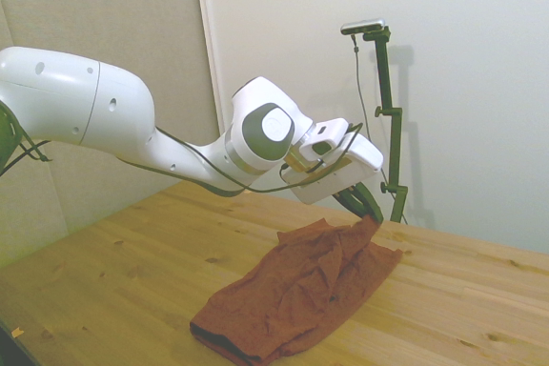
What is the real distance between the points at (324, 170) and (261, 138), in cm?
17.1
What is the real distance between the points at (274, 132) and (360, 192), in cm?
21.4
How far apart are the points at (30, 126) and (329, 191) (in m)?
0.49
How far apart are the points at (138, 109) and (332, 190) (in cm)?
38.5
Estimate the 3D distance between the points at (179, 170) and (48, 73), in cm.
24.7
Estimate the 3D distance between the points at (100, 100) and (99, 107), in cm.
0.8
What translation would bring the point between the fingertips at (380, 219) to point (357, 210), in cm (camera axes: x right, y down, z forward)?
-4.2, -1.8, -0.1
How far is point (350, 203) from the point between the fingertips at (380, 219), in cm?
6.4
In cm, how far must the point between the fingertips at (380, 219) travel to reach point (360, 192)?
7.6
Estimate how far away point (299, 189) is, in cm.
72.5
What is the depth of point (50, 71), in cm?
41.5
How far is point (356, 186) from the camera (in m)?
0.66
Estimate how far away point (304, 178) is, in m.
0.70
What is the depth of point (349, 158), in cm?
61.9
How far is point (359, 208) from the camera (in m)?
0.68
